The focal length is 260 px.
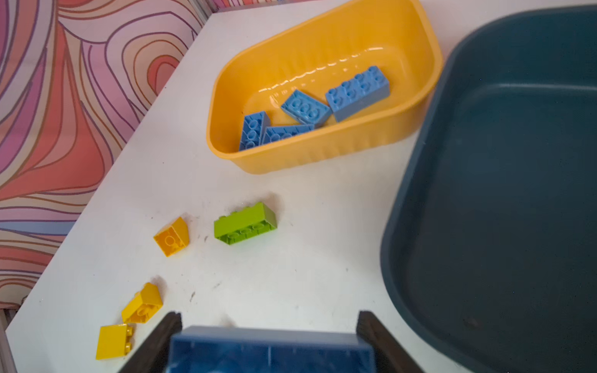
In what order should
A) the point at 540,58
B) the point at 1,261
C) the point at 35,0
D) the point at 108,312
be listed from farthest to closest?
the point at 1,261 > the point at 35,0 > the point at 108,312 > the point at 540,58

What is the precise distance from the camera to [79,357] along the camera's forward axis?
309mm

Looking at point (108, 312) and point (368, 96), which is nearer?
point (368, 96)

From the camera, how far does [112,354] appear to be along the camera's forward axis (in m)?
0.273

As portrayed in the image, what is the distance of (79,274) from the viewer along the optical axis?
372 millimetres

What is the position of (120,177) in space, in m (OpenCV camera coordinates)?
(-0.331, -0.016, 0.438)

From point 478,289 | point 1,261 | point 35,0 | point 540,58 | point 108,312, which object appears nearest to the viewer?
point 478,289

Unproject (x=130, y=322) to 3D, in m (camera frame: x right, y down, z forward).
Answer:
(-0.197, 0.149, 0.280)

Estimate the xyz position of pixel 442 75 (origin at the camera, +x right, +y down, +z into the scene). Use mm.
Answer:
(114, -84, 224)

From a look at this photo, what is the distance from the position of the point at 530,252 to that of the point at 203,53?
0.558m

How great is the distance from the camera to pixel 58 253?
0.413 metres

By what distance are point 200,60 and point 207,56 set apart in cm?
1.9

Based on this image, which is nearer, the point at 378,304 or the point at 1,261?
the point at 378,304

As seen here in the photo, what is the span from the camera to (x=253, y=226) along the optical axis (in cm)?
27.9

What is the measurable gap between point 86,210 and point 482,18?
0.649m

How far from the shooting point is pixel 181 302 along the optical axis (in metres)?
0.293

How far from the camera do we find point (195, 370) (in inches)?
2.97

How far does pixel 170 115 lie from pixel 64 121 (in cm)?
19.9

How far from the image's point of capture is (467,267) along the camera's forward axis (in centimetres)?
22.1

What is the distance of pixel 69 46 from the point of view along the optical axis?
0.404 m

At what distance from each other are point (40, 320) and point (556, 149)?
0.666m

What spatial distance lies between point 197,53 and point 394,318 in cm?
55.0

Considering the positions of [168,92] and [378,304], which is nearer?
[378,304]
